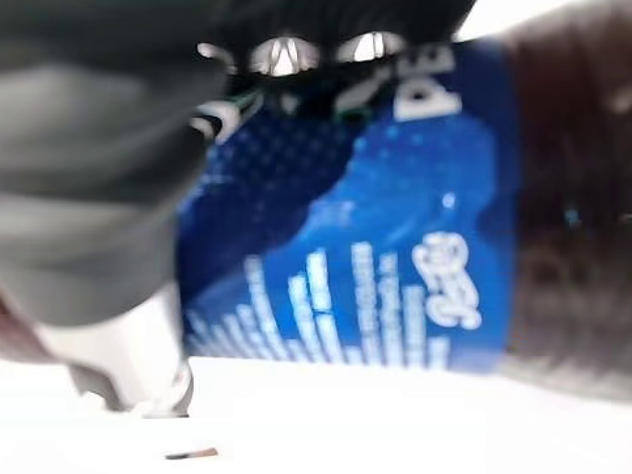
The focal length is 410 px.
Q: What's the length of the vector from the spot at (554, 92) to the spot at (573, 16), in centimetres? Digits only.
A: 1.4
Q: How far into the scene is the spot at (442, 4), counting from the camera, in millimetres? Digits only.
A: 77
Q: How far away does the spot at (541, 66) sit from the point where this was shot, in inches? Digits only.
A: 2.8
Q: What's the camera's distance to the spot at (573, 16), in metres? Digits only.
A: 0.072
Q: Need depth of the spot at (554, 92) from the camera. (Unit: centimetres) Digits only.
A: 6.9
